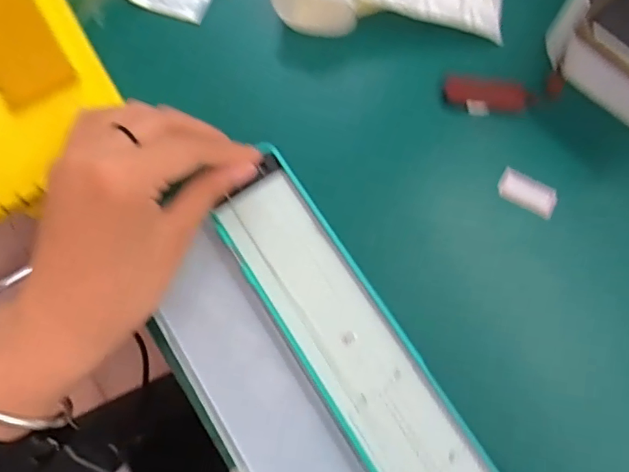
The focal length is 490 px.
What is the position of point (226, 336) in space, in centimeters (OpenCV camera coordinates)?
(-5.1, 5.8, 28.5)

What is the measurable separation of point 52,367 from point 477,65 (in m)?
0.308

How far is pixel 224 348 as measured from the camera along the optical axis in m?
0.283

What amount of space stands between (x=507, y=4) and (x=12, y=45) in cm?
33.3

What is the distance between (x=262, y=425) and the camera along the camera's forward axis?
10.66 inches

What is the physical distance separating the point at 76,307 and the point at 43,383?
0.039 m

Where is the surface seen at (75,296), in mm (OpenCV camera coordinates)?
(-114, 29, 239)

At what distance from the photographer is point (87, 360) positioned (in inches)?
9.58

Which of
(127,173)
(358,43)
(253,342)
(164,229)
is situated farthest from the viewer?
(358,43)

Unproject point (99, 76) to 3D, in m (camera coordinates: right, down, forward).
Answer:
(-0.140, -0.104, 0.325)

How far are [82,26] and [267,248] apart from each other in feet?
0.698

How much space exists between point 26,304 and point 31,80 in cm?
14.5

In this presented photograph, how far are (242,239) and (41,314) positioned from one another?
0.111 metres

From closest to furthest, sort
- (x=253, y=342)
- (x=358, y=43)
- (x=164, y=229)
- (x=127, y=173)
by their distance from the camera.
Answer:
(x=127, y=173), (x=164, y=229), (x=253, y=342), (x=358, y=43)

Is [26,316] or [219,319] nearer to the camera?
[26,316]

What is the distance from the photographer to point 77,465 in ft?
0.852

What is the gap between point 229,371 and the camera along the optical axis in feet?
0.918

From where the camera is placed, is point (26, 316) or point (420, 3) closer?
point (26, 316)

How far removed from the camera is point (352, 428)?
0.267 meters

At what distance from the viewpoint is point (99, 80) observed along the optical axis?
0.322m

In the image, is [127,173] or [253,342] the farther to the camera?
[253,342]

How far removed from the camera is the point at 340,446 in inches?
10.44

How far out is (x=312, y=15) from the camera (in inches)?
12.64
